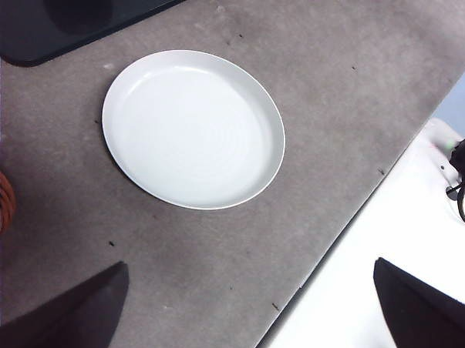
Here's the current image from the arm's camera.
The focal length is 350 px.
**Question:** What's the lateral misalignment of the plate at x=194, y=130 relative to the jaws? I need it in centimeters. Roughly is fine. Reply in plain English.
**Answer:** The left/right displacement of the plate at x=194, y=130 relative to the tool tip is 6 cm left.

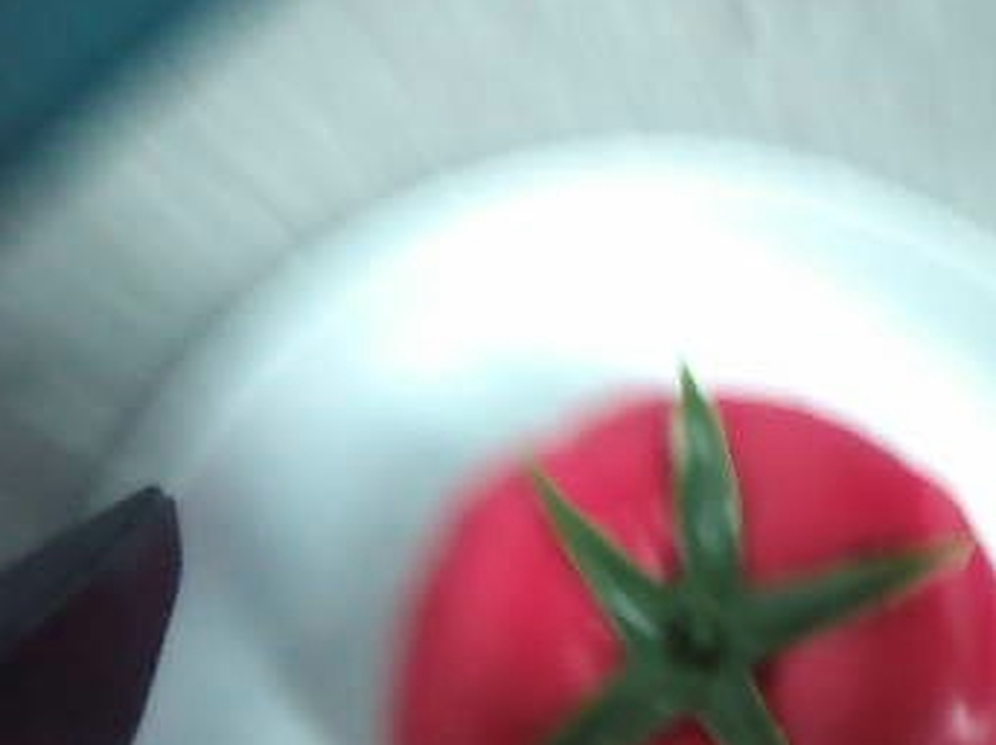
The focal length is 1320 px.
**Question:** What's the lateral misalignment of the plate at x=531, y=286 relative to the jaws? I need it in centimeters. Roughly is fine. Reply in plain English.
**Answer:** The left/right displacement of the plate at x=531, y=286 relative to the tool tip is 2 cm left.

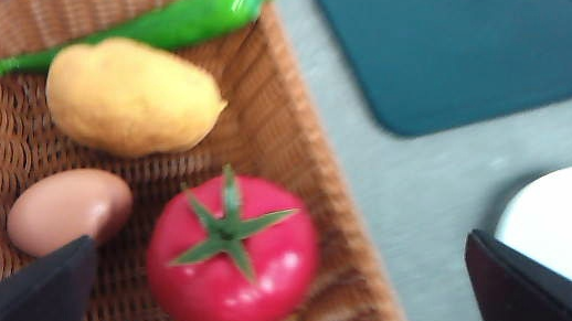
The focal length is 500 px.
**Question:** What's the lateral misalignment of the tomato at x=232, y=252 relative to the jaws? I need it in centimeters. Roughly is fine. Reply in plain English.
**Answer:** The left/right displacement of the tomato at x=232, y=252 relative to the tool tip is 2 cm left.

